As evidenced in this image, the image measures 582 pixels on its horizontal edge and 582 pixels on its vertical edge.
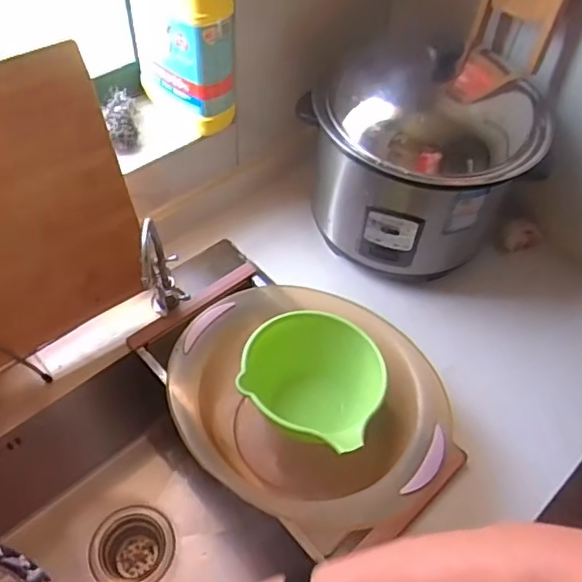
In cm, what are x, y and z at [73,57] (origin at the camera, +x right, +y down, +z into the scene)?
(-20.2, -21.6, 53.5)

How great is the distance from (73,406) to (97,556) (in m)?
0.213

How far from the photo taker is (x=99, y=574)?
774 millimetres

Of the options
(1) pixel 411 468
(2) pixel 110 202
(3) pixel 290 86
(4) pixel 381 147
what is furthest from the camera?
(3) pixel 290 86

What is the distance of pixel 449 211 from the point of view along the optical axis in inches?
27.80

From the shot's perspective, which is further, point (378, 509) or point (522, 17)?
point (522, 17)

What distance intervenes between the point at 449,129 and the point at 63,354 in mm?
549

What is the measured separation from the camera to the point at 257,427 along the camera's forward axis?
683 millimetres

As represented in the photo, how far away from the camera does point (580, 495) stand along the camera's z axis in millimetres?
1198

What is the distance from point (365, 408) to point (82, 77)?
1.475ft

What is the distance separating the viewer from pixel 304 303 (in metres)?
0.778

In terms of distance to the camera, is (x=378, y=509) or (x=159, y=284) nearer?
(x=378, y=509)

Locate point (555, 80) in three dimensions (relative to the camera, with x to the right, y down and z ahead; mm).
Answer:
(350, -278, 763)

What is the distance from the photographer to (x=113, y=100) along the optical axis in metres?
0.756

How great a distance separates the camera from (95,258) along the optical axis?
654mm

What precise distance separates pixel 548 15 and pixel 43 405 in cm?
76.3

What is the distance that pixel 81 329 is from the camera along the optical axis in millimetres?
750

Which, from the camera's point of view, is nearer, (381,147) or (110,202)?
(110,202)

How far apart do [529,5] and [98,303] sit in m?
0.634

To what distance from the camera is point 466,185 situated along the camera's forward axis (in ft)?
2.256

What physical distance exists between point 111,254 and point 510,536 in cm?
50.6

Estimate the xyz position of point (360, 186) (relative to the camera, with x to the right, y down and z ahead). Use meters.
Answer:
(0.087, -0.130, 0.720)

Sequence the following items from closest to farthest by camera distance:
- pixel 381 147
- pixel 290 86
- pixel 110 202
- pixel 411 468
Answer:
pixel 411 468 → pixel 110 202 → pixel 381 147 → pixel 290 86
